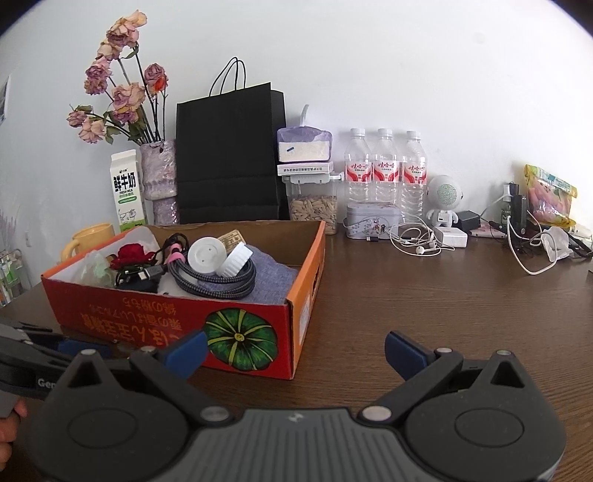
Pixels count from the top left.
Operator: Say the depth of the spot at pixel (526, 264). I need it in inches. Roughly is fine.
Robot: 15in
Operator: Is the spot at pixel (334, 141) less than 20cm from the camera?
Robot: nope
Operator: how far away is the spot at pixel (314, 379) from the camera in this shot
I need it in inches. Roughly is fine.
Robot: 8in
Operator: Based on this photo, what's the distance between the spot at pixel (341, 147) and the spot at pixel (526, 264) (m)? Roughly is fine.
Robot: 0.47m
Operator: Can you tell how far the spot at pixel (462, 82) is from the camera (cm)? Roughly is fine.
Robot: 45cm
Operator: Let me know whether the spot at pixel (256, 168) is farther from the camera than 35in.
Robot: nope
